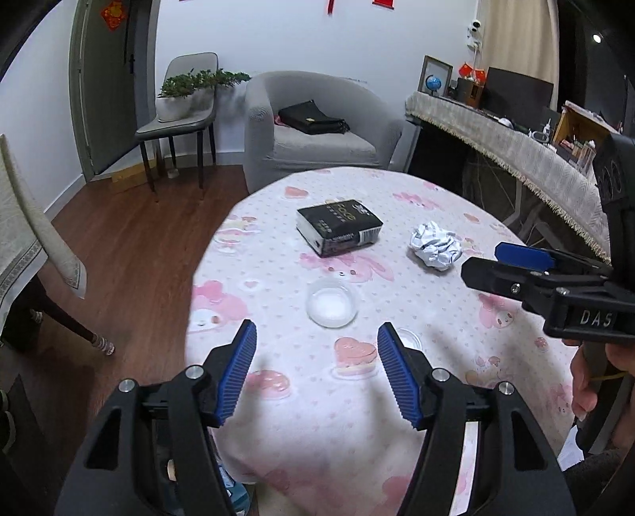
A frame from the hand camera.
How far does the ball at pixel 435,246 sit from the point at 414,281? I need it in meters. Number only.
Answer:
0.040
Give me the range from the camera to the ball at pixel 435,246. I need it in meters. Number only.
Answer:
0.215
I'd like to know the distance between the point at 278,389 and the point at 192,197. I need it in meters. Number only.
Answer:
1.319
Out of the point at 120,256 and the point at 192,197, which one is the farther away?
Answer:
point at 192,197
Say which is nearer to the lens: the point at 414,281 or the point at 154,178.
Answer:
point at 414,281
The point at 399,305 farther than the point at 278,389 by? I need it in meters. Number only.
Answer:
0.060
